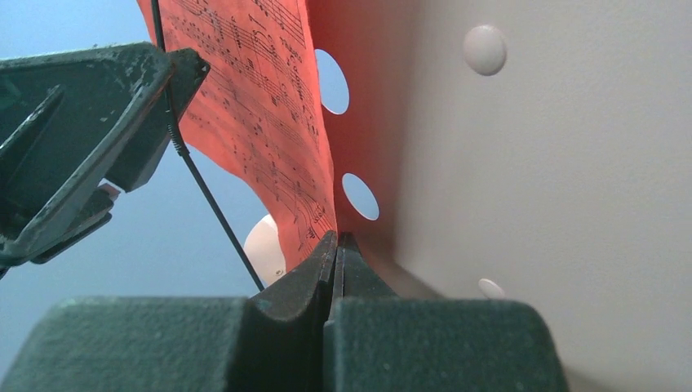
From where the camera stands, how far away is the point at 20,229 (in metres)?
0.117

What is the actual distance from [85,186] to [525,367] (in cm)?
14.3

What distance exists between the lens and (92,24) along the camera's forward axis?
44.6 cm

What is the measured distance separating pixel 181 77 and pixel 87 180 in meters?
0.059

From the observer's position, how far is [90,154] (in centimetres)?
12.0

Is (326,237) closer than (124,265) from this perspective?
Yes

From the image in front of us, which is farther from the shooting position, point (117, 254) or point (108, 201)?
point (117, 254)

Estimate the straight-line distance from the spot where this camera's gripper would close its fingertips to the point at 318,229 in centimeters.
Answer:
1.5

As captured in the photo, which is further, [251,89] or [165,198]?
[165,198]

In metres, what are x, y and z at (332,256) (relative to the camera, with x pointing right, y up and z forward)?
(-0.006, -0.019, 0.111)

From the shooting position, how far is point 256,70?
128mm

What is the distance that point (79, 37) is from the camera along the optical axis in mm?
445

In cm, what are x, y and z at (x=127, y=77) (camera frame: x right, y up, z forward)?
(-7.6, 4.0, 11.9)

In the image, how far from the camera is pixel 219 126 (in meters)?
0.174

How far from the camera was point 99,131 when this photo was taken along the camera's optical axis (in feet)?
0.398

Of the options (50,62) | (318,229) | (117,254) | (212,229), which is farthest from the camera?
(212,229)

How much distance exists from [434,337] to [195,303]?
0.073 feet

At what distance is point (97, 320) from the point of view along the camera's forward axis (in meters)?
0.032

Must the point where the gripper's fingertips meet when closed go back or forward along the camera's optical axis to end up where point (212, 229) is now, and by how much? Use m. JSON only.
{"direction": "forward", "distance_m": 0.464}

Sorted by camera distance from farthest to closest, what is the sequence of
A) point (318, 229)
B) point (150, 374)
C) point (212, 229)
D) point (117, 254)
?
point (212, 229)
point (117, 254)
point (318, 229)
point (150, 374)

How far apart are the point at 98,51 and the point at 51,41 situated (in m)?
0.449

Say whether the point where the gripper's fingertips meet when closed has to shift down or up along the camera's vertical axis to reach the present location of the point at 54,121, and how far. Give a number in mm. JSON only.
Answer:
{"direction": "up", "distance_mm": 44}

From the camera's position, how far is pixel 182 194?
1.853 ft

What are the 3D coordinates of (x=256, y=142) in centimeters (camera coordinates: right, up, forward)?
(-4.3, 2.3, 16.0)

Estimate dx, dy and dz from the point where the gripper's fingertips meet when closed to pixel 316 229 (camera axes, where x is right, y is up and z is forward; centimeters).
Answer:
(-1.1, 0.3, 1.3)

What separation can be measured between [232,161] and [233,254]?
51.1 centimetres

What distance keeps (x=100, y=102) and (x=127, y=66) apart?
15 mm
